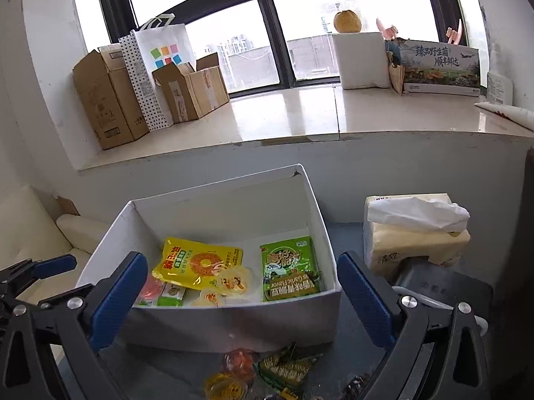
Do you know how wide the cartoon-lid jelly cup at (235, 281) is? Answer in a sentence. A grasp on the cartoon-lid jelly cup at (235, 281) requires a jaw opening of about 48 millimetres.
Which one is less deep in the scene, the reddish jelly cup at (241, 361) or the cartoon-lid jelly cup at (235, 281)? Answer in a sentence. Of the reddish jelly cup at (241, 361) and the cartoon-lid jelly cup at (235, 281), the camera is closer to the reddish jelly cup.
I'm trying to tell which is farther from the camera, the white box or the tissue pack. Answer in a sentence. Looking at the white box and the tissue pack, the one further back is the tissue pack.
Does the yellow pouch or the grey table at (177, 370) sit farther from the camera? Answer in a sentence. From the camera's viewpoint, the farther of the yellow pouch and the grey table is the yellow pouch.
